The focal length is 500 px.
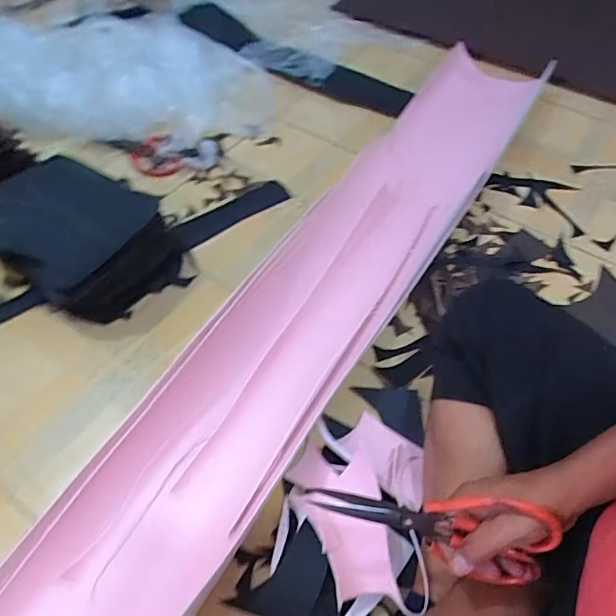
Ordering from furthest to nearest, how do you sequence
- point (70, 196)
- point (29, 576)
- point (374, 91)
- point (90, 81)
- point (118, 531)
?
point (374, 91) → point (90, 81) → point (70, 196) → point (118, 531) → point (29, 576)

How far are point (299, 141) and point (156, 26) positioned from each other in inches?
19.56

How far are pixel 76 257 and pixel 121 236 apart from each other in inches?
2.92

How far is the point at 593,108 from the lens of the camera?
103.6 centimetres

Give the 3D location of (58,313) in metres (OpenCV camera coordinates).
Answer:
(-0.364, 0.011, 0.759)

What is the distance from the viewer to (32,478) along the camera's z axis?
0.62m

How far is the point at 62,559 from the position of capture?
1.685 feet

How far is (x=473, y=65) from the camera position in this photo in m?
1.11

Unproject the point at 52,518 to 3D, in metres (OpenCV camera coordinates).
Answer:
(-0.271, 0.226, 0.530)

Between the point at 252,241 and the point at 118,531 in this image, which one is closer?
the point at 118,531

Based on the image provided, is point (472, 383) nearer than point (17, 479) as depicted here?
Yes

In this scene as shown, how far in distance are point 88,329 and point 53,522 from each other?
298 mm

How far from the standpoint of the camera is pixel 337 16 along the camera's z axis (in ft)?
4.26

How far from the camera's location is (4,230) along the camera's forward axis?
0.74 meters

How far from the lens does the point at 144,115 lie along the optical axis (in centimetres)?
101.6

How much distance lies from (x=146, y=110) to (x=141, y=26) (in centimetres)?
38.8

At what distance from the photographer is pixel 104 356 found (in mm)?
718

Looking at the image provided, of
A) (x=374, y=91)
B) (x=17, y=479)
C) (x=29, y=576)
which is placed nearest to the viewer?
(x=29, y=576)

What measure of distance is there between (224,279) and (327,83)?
577 millimetres

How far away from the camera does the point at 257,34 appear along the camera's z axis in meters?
1.31

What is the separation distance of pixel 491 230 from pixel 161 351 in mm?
562

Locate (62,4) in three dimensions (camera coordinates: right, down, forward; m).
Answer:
(-0.638, -0.788, 1.442)

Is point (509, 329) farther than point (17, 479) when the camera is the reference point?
No
